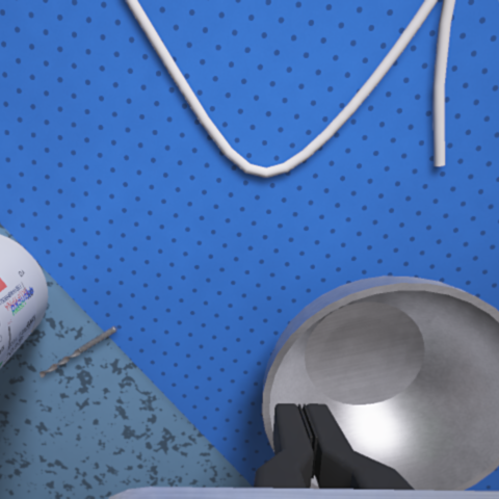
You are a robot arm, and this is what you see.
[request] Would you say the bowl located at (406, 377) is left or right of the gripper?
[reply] I'd say right.
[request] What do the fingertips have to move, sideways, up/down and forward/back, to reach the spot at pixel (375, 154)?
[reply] The fingertips need to go 41 mm right, 93 mm up and 61 mm forward.
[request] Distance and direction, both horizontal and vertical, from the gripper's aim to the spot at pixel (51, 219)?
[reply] Adjust 108 mm left and 61 mm up.
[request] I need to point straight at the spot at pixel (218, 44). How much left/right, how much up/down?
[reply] The move is 29 mm left and 138 mm up.
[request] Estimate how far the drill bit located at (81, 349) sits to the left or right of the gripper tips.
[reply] 98 mm left, approximately.
